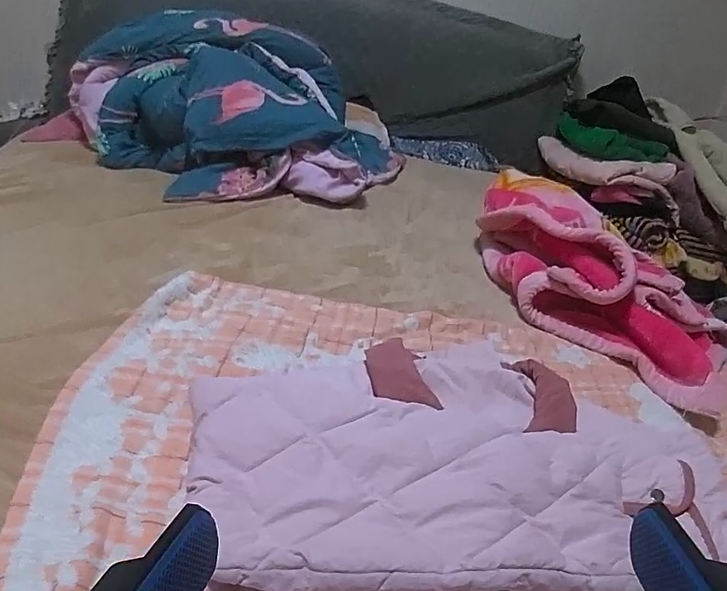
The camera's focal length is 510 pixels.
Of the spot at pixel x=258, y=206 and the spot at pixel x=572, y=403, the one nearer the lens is the spot at pixel x=572, y=403.
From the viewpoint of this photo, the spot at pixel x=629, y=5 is 183.7 cm away.
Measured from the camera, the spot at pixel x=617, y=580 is 28.6 cm away.
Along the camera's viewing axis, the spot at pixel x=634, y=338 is 73.6 cm out.
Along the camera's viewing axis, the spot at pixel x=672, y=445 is 44.7 cm out.
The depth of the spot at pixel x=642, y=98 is 172.2 cm.
